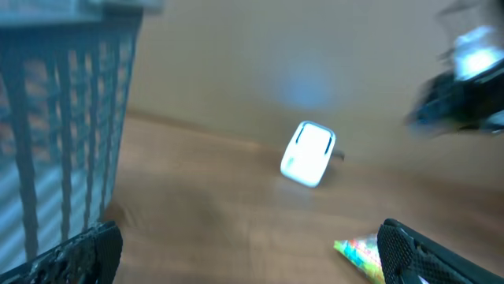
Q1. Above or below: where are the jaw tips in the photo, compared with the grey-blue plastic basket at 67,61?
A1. below

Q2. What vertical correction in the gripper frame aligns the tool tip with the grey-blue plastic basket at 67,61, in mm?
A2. up: 49

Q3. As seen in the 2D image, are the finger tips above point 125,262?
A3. yes

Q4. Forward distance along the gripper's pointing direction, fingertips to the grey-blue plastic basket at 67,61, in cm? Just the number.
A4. 8.3

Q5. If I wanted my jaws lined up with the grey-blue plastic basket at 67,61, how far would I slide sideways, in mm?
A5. left: 108

